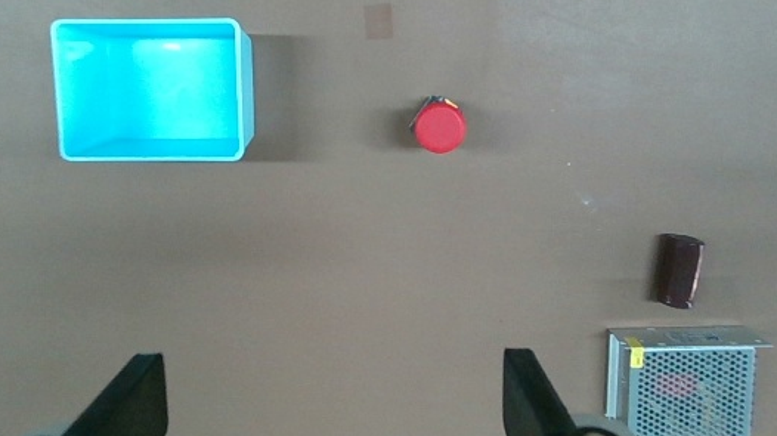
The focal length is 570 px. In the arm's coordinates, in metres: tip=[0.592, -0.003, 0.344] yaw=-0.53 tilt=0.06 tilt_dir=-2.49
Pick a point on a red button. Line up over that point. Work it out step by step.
Red button: pixel (439, 127)
Where the gripper would land: (371, 162)
Offset right in the image ≈ 0.055 m
Offset up in the image ≈ 0.039 m
Image right, in the arm's axes = (cos(yaw), sin(yaw)) = (cos(-0.53), sin(-0.53)) = (0.863, -0.506)
Image up, in the arm's axes = (-sin(yaw), cos(yaw)) = (0.506, 0.863)
Move = offset right × image right + offset up × image up = 0.055 × (0.863, -0.506) + 0.039 × (0.506, 0.863) = (0.067, 0.006) m
New position = tip + move = (0.592, -0.003) + (0.067, 0.006) = (0.659, 0.003) m
Distance to move = √(0.067² + 0.006²) = 0.067 m
Lined up already (within 0.02 m)? 0.067 ≥ 0.02, so no
